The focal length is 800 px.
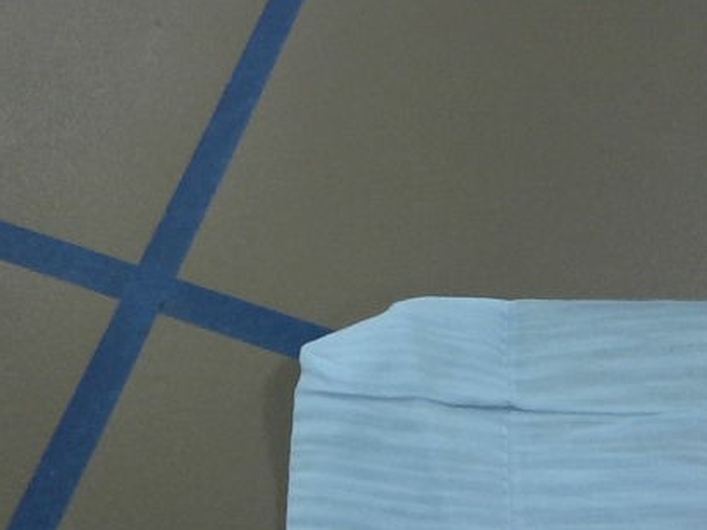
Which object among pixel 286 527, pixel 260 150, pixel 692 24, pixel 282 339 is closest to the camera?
pixel 286 527

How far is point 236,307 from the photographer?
0.629 ft

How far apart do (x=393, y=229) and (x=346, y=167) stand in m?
0.02

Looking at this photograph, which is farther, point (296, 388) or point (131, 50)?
point (131, 50)

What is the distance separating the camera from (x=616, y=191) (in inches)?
8.45

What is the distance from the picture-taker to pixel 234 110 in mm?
218

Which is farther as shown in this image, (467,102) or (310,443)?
(467,102)

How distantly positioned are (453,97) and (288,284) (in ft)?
0.24

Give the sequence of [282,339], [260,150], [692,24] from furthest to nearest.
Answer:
[692,24]
[260,150]
[282,339]

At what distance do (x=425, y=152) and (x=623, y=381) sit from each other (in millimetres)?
76

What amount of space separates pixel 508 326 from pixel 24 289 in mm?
116

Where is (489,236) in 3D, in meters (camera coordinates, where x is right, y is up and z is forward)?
(0.034, 0.007, 0.206)

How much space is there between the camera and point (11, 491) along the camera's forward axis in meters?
0.17

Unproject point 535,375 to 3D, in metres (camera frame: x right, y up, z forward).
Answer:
(0.042, -0.026, 0.187)

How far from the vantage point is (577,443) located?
180 millimetres

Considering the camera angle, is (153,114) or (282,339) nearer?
(282,339)

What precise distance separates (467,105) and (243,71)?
2.48 inches

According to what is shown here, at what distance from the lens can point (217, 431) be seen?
0.18 m

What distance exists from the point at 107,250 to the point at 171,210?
1.9cm

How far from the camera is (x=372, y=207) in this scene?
207mm

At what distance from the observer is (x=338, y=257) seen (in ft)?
0.66

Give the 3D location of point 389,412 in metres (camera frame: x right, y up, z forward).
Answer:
(0.008, -0.033, 0.180)

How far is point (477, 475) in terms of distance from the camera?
0.574 ft
